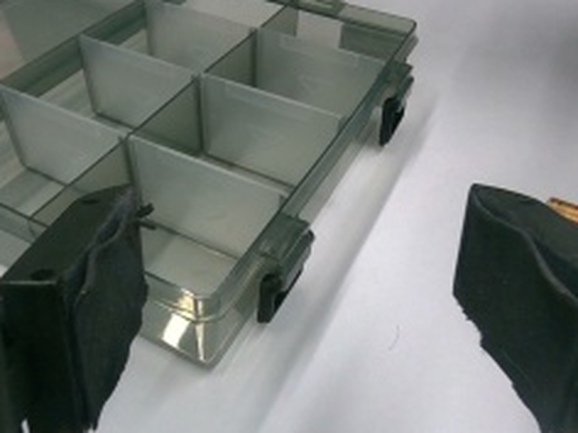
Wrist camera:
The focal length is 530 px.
Estimate the distance from the camera to the box at pixel (x=150, y=135). (Unit: millimeters) Tell me briefly. -> The camera is 202 mm from the box at pixel (x=150, y=135).
I want to know how far the spot at pixel (x=224, y=84) is from the camera. (Unit: millimeters) Tell me briefly. -> I'd say 217 mm.
What is the distance between the camera and the spot at pixel (x=349, y=282) in millimeters? Tell me briefly. -> Close to 204 mm.
